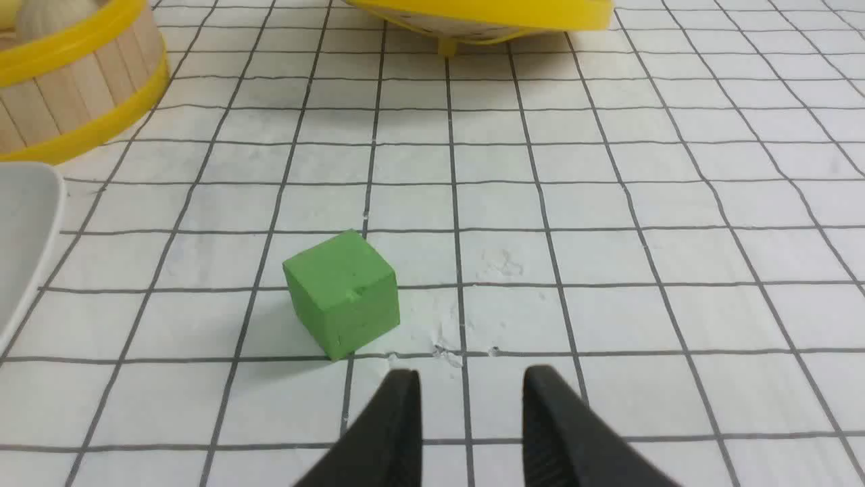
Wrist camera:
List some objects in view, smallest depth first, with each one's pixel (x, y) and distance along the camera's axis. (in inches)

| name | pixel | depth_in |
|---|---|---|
| green cube | [340, 289] | 9.7 |
| white bowl | [32, 195] | 12.5 |
| yellow basket | [64, 95] | 14.0 |

